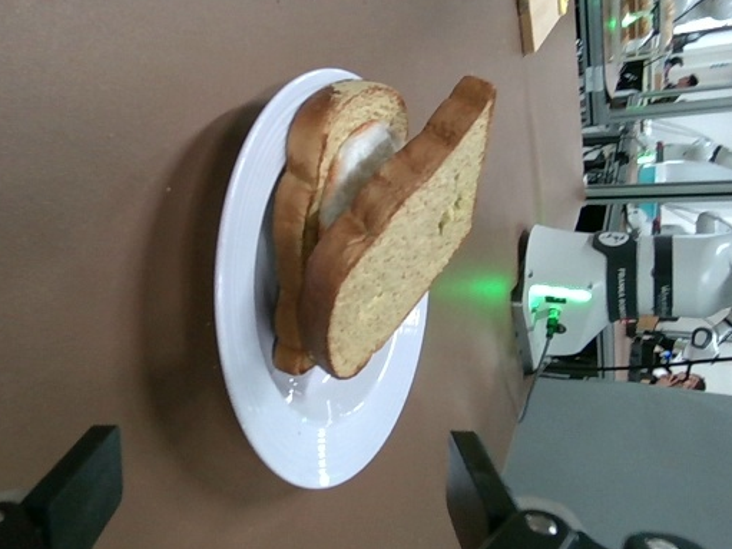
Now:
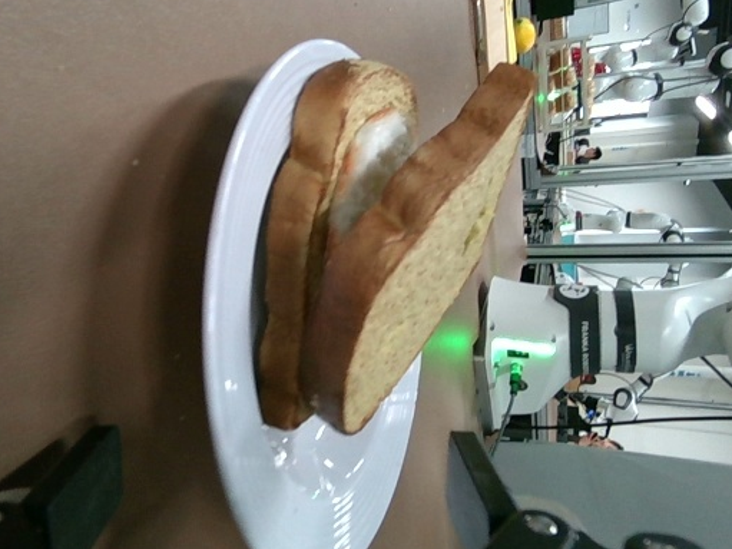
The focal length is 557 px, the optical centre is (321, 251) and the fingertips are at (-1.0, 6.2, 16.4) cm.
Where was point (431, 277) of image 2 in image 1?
[402, 259]
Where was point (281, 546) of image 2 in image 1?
[288, 460]
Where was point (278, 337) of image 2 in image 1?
[286, 307]
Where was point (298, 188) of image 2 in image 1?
[292, 196]
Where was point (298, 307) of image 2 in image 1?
[298, 285]
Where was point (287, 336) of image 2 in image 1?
[291, 306]
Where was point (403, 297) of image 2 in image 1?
[373, 279]
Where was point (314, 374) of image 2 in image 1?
[307, 337]
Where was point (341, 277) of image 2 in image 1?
[317, 269]
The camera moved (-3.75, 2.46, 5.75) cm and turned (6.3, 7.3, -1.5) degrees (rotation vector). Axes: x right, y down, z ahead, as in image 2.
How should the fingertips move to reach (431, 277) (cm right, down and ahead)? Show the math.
In image 1: (402, 259)
Lens distortion: small
With the camera's turn undone = (402, 259) rotated by (-6.3, -7.3, 1.5) degrees = (330, 321)
Shift in x = 330 - 431 = -101 px
Pixels from centre = 330 - 321 = 9 px
Depth = (focal length * move right - pixels from centre * move ahead) / shift = (557 * (-3.75) - 9 * 5.75) / (-101) = (-2088.75 - 51.75) / (-101) = -2140.5 / (-101) = 21.2 cm
Right of the camera = (x - centre x) * depth / focal length = (431 - 321) * 21.2 / 557 = 4.2 cm
Down from the camera = (y - centre y) * depth / focal length = (277 - 251) * 21.2 / 557 = 1.0 cm
Offset = (right, down, depth) - fingertips = (4.2, 1.0, 21.2) - (-1.0, 6.2, 16.4) = (5.2, -5.2, 4.8) cm
Between the fingers? no
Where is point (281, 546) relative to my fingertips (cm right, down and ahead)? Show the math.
In image 1: (288, 460)
Lens distortion: small
With the camera's turn undone = (288, 460) rotated by (-6.3, -7.3, 1.5) degrees = (206, 536)
Shift in x = 206 - 281 = -75 px
Pixels from centre = 206 - 321 = -115 px
Depth = (focal length * move right - pixels from centre * move ahead) / shift = (557 * (-3.75) - (-115) * 5.75) / (-75) = (-2088.75 - (-661.25)) / (-75) = -1427.5 / (-75) = 19.0 cm
Right of the camera = (x - centre x) * depth / focal length = (281 - 321) * 19.0 / 557 = -1.4 cm
Down from the camera = (y - centre y) * depth / focal length = (546 - 251) * 19.0 / 557 = 10.1 cm
Offset = (right, down, depth) - fingertips = (-1.4, 10.1, 19.0) - (-1.0, 6.2, 16.4) = (-0.4, 3.9, 2.6) cm
Between the fingers? no
